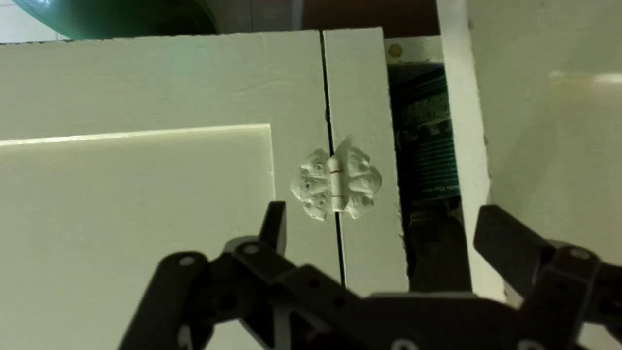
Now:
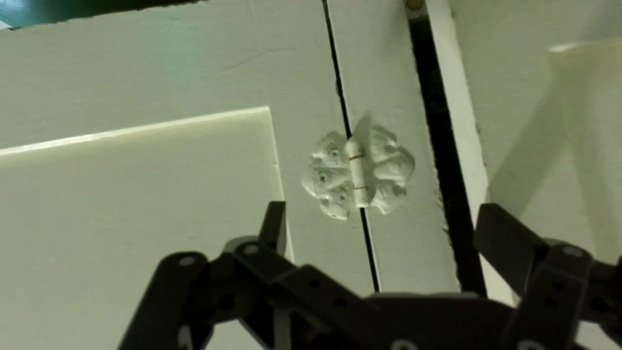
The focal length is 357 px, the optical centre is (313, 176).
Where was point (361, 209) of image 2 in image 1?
[336, 213]
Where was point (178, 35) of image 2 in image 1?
[202, 60]
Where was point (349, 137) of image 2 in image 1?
[331, 155]
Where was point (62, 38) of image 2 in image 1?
[107, 52]
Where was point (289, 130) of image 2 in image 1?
[284, 144]
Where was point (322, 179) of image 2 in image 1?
[307, 186]
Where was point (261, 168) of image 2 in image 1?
[258, 173]
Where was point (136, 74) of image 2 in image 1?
[165, 88]
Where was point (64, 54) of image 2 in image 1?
[108, 66]
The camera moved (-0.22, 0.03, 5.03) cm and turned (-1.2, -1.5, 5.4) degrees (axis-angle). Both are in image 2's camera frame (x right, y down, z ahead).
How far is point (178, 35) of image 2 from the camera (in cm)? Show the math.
In image 1: (202, 60)
Lens distortion: small
Without the rotation = (202, 60) rotated by (1.2, 1.5, -5.4) degrees = (201, 63)
Parallax in y = 63 - 35 = 28 px
Pixels from centre = 63 - 176 = -113 px
Depth = (focal length * move down - pixels from centre * move ahead) / parallax = (357 * 0.03 - (-113) * 5.03) / 28 = (10.71 - (-568.39)) / 28 = 579.1 / 28 = 20.7 cm
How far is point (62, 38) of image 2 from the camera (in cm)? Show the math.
In image 1: (107, 52)
Lens distortion: small
Without the rotation = (107, 52) rotated by (1.2, 1.5, -5.4) degrees = (107, 65)
Parallax in x = 107 - 62 = 45 px
Pixels from centre = 107 - 313 = -206 px
Depth = (focal length * move right - pixels from centre * move ahead) / parallax = (357 * (-0.22) - (-206) * 5.03) / 45 = (-78.54 - (-1036.18)) / 45 = 957.64 / 45 = 21.3 cm
